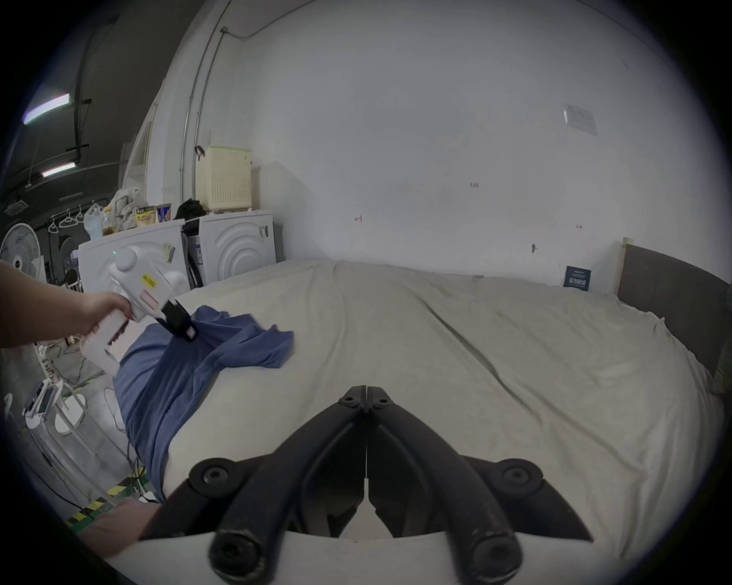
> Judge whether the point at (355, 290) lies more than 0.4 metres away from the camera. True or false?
true
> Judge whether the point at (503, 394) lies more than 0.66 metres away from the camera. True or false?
false
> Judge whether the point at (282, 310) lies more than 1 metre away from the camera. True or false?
false
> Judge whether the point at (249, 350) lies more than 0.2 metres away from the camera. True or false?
true
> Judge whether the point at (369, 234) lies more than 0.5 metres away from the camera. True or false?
true
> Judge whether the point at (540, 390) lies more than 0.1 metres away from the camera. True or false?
true
